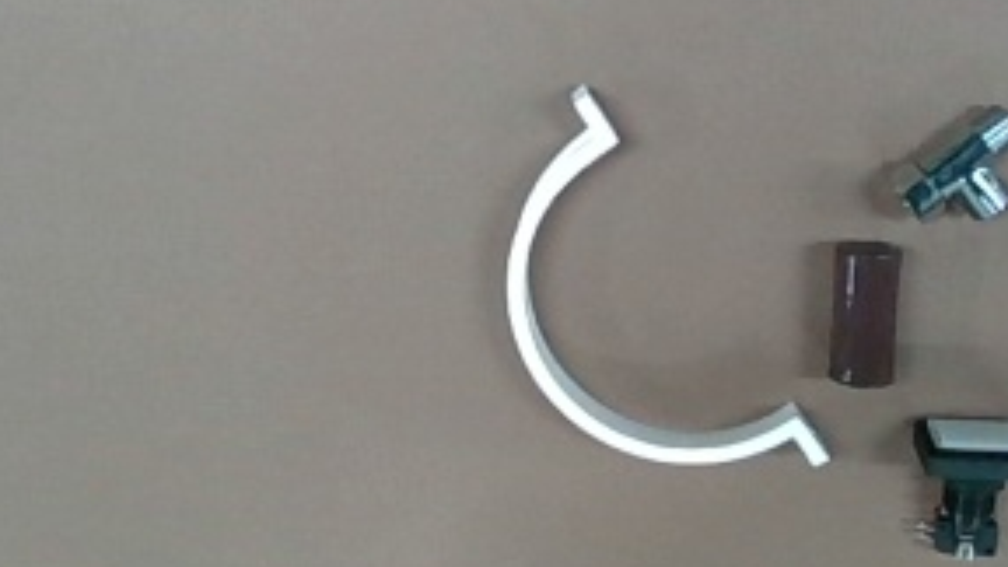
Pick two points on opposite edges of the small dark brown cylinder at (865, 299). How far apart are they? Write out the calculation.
Physical size ≈ 6.4 cm
Edges: (861, 387), (868, 243)
Size in the image = √((868 − 861)² + (387 − 243)²) = 144 px
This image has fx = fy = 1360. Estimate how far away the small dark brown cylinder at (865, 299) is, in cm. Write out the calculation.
Depth = focal length × physical size / size in the image = 1360 × 6.4 / 144 = 60.4 cm
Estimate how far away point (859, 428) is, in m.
0.63
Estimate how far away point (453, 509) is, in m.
0.65
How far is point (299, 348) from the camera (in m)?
0.64
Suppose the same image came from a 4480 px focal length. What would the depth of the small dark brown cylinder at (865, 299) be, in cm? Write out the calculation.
Depth = focal length × physical size / size in the image = 4480 × 6.4 / 144 = 199.1 cm
